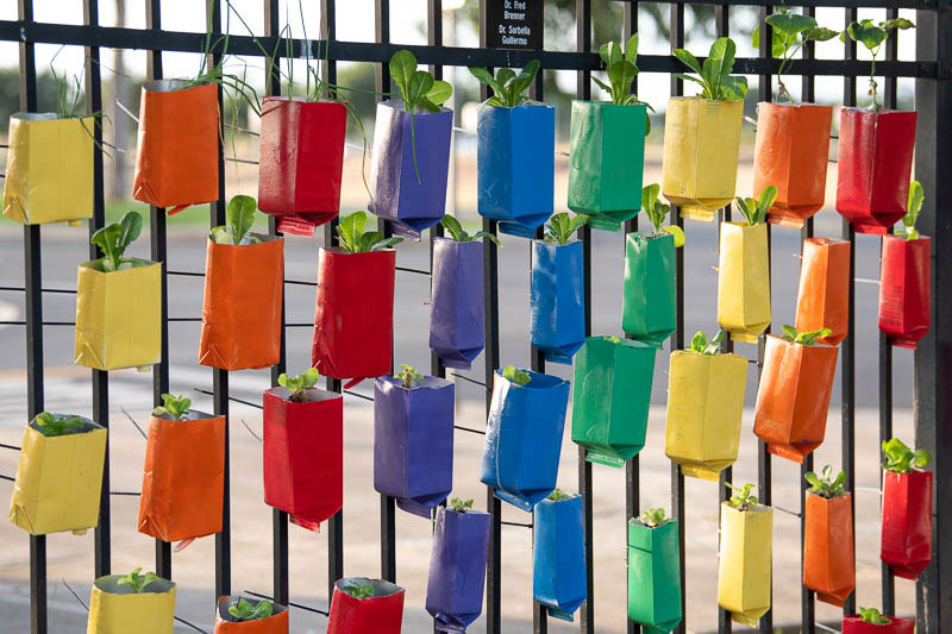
How long is the green planter at <612, 397> at its longest point? 0.18 meters
How long is the yellow planter at <705, 412> please? 0.18 meters
What is the depth value of the yellow planter at <705, 412>? 2.69 meters
